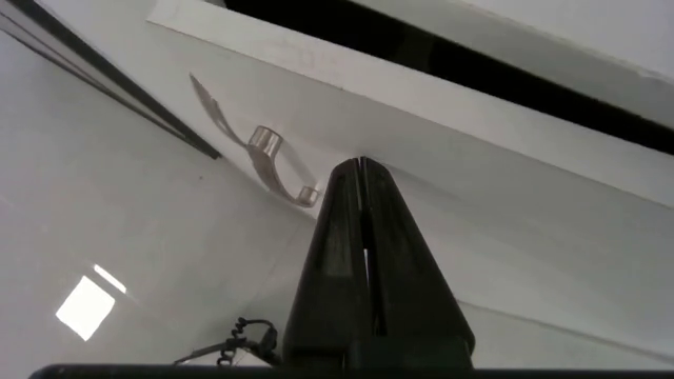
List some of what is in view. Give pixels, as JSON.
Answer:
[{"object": "metal handle", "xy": [258, 147]}]

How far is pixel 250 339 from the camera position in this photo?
799 mm

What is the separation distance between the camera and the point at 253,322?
2.598ft

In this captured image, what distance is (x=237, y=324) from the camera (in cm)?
78.9

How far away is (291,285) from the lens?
790 mm
